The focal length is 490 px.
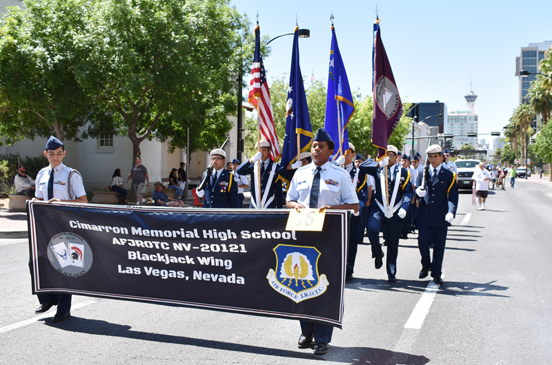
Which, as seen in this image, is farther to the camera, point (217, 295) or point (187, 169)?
point (187, 169)

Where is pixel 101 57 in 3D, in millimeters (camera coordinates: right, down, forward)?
(-5724, -4114, 16000)

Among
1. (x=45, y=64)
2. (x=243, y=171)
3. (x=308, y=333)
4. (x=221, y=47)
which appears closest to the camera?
(x=308, y=333)

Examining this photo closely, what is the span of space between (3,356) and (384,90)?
633 cm

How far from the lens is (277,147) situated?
8.64 metres

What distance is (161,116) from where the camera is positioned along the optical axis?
22062 millimetres

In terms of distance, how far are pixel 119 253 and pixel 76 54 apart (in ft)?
42.3

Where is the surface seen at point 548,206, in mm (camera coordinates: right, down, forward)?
(12984, 1133, 23172)

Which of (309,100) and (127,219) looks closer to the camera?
(127,219)

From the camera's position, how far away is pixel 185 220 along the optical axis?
16.1 ft

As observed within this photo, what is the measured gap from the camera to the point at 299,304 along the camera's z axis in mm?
4430

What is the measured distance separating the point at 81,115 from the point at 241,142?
786 centimetres

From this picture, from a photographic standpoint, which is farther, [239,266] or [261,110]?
[261,110]

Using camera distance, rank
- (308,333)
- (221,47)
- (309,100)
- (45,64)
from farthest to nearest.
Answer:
(309,100), (221,47), (45,64), (308,333)

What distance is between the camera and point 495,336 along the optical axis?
5016mm

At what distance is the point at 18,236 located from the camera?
1180 cm

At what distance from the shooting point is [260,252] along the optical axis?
4.61 meters

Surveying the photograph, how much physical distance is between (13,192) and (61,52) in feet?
18.4

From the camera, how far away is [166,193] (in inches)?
843

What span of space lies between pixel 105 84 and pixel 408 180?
13092mm

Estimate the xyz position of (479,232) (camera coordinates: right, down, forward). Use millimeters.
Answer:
(5613, 1382, 13453)

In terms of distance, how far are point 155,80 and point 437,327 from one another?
44.3 ft

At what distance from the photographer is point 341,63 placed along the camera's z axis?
26.6ft
